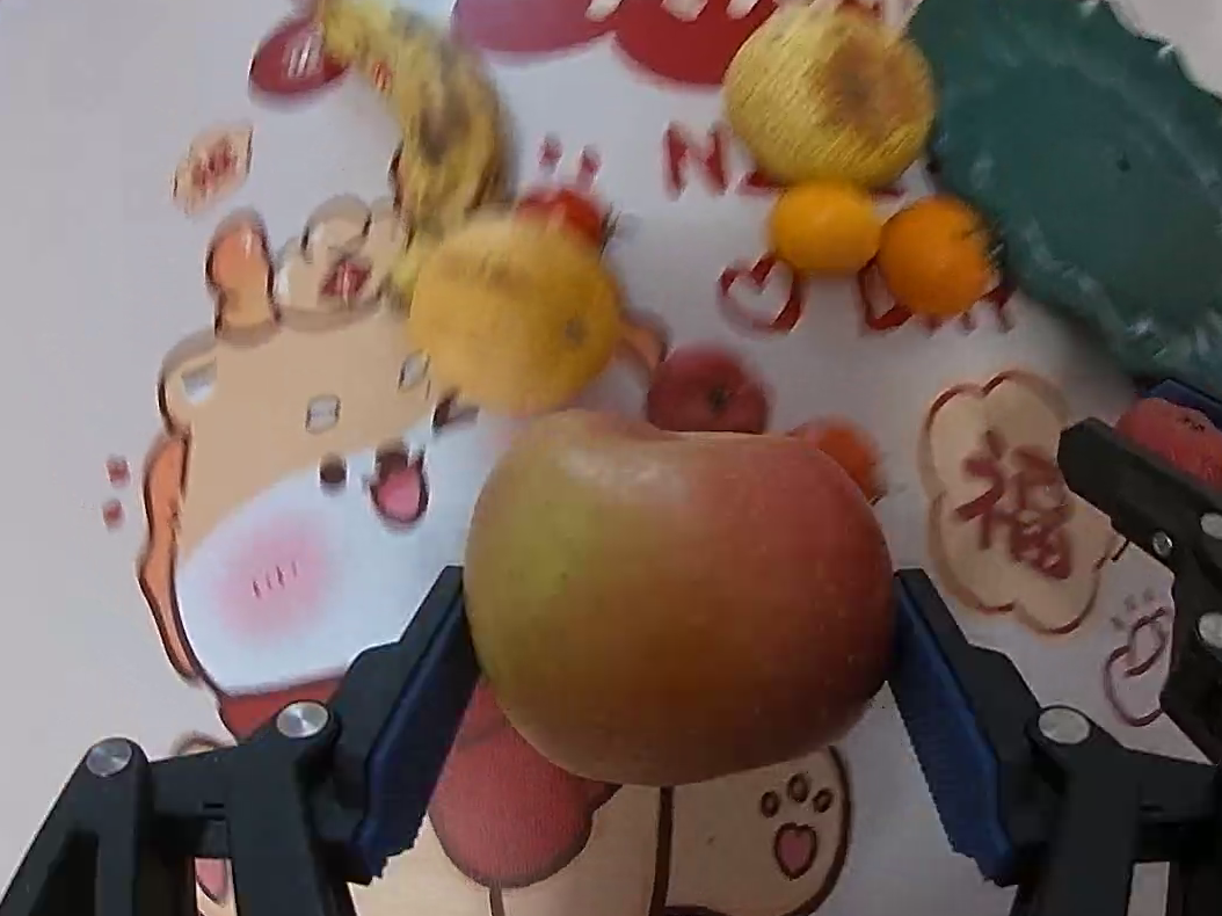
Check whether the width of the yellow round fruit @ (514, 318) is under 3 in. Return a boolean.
true
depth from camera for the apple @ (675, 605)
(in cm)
8.1 cm
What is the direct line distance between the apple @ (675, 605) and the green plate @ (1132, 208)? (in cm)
29.7 cm
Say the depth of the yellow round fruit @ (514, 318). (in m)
0.163 m
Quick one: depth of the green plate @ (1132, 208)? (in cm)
26.5 cm
